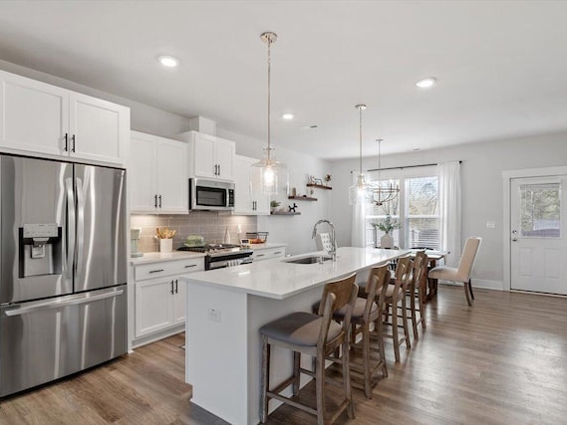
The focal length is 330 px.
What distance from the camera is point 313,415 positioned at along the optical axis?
87.8 inches

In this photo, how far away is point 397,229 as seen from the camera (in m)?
7.03

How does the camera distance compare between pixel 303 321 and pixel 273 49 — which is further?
pixel 273 49

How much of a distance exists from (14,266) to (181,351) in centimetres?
162

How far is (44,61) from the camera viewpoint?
2.94m

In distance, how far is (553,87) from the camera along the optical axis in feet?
11.6

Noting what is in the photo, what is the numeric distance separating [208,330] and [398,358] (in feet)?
5.83

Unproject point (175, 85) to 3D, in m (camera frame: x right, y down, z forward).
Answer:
(-1.12, -1.32, 3.45)

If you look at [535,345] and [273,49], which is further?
[535,345]

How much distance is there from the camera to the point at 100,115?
10.1ft

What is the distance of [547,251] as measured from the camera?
5601mm

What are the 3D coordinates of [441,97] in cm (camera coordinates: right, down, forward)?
(181, -132, 380)

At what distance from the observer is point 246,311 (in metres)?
2.07

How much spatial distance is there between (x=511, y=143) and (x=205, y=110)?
17.5 feet

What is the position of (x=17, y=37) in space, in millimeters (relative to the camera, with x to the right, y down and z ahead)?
(-2041, -1346, 2560)

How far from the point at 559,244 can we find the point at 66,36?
23.5ft

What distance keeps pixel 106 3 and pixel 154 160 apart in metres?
1.87

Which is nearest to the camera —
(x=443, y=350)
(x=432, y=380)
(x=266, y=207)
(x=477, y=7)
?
(x=477, y=7)

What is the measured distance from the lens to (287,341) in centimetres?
202

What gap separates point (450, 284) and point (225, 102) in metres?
5.29

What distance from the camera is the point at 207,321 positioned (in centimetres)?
228

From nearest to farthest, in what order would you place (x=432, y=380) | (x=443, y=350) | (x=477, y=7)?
(x=477, y=7), (x=432, y=380), (x=443, y=350)

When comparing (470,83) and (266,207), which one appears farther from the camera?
(266,207)
